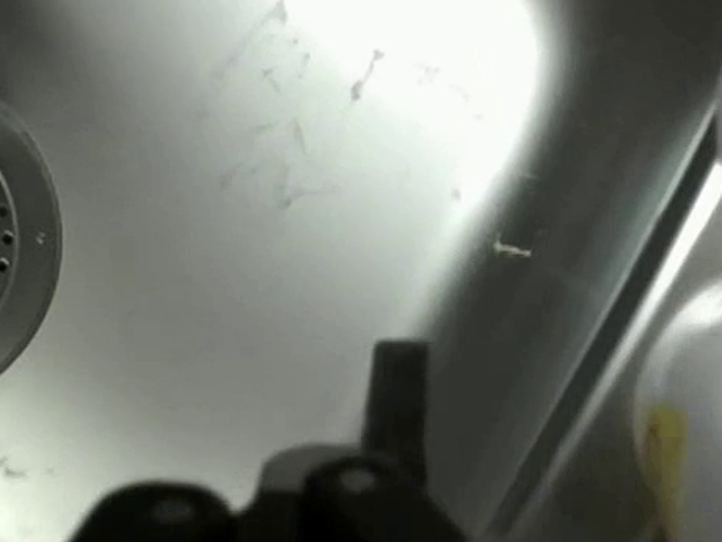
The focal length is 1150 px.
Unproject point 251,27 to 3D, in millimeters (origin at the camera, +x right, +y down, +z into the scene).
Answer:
(-36, -80, 384)

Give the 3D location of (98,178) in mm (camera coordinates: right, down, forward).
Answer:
(-88, -31, 394)

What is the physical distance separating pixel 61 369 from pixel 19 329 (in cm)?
2.0

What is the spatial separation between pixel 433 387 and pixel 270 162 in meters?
0.092

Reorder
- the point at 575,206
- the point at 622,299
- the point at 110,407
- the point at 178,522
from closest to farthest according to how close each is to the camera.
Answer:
the point at 178,522 < the point at 622,299 < the point at 575,206 < the point at 110,407

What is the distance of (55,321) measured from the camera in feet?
1.302

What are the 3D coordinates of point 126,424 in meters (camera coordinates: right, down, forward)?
(-0.079, 0.052, 0.394)

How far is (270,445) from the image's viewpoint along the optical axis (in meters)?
0.388

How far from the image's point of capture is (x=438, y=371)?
0.377 m

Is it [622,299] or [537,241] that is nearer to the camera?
[622,299]

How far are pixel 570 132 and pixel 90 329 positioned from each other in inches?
6.82

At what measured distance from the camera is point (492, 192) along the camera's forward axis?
1.227ft

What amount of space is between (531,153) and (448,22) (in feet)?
0.166

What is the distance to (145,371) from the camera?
0.393 metres

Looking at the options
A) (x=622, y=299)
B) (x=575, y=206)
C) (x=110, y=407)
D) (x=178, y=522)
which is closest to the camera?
(x=178, y=522)

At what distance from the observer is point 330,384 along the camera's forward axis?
384mm

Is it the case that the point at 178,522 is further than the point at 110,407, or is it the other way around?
the point at 110,407

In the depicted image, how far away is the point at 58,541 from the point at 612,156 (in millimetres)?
226

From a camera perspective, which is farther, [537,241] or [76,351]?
[76,351]

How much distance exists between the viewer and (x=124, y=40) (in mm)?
390

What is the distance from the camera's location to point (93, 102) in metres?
0.393

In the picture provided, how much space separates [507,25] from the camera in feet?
1.220

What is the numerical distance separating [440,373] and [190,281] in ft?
0.293
